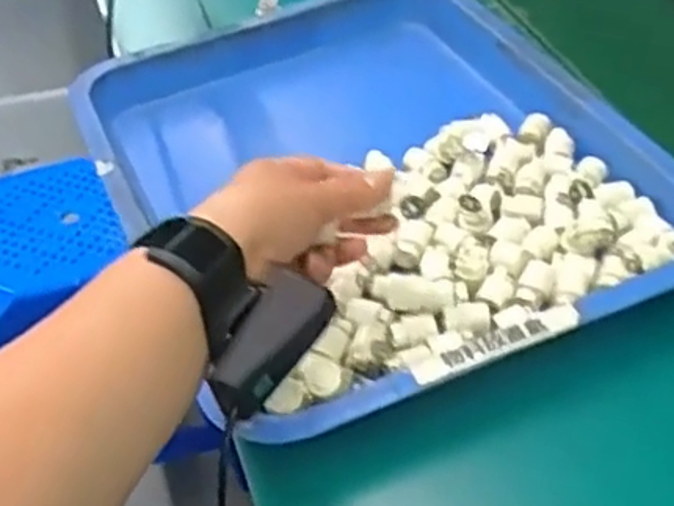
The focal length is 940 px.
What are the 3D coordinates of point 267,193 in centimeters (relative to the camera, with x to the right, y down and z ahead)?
(-3.5, -2.9, 46.8)

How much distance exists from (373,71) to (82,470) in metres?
0.532

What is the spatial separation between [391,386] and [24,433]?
201mm

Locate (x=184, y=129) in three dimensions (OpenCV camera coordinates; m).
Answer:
(-0.124, -0.100, 0.771)

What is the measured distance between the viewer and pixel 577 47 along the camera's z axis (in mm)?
936

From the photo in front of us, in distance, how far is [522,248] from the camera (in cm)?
59.1

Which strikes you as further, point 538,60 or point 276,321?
point 538,60

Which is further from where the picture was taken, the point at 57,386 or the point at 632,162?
the point at 632,162

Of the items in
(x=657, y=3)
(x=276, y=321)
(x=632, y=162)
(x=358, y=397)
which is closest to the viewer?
(x=276, y=321)

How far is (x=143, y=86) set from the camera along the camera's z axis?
2.562ft

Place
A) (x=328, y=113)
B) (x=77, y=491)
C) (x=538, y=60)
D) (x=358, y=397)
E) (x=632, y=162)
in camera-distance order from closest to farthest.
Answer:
(x=77, y=491), (x=358, y=397), (x=632, y=162), (x=538, y=60), (x=328, y=113)

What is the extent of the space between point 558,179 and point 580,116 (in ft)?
0.194

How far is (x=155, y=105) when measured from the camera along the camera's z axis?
773 millimetres

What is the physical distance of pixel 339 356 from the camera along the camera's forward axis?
0.550 meters

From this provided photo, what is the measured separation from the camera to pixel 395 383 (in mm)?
493

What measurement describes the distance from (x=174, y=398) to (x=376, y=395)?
123 mm

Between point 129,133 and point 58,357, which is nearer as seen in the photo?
point 58,357

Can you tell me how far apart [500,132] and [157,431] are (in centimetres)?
38.1

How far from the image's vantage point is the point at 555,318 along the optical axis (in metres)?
0.526

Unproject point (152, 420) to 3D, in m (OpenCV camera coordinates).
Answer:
(-0.079, 0.072, 0.399)

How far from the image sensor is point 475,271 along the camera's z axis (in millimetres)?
579

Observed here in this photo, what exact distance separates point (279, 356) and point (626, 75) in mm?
618

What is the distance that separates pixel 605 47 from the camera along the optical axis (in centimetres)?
92.4
